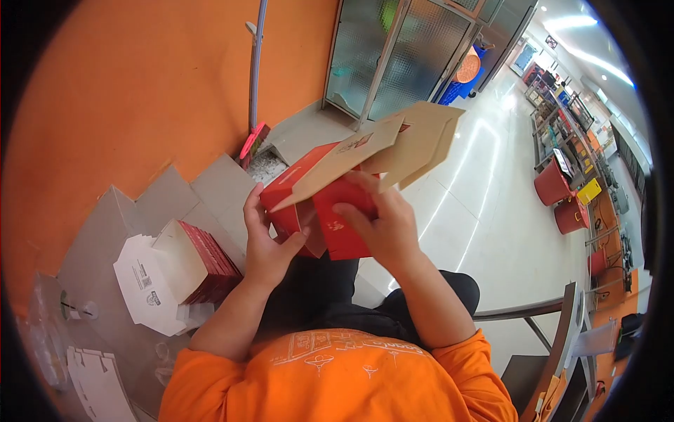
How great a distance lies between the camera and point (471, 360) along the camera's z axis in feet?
0.65

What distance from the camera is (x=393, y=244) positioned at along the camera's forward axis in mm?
214

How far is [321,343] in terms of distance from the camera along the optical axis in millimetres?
230

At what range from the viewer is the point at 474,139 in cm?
412.6

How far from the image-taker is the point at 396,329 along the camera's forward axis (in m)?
0.35

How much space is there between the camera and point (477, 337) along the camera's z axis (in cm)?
24.1

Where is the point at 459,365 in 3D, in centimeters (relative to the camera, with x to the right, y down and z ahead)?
(17.7, 19.6, 20.1)

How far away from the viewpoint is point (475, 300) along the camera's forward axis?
1.373ft

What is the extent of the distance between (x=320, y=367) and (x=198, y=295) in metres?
0.35

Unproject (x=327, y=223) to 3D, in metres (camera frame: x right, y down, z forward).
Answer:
(-0.002, 0.004, 0.258)

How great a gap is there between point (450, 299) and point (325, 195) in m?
0.22

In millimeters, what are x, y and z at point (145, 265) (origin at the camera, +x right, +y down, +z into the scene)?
(-447, 108, 371)

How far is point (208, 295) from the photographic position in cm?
44.1

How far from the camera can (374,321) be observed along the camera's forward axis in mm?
366
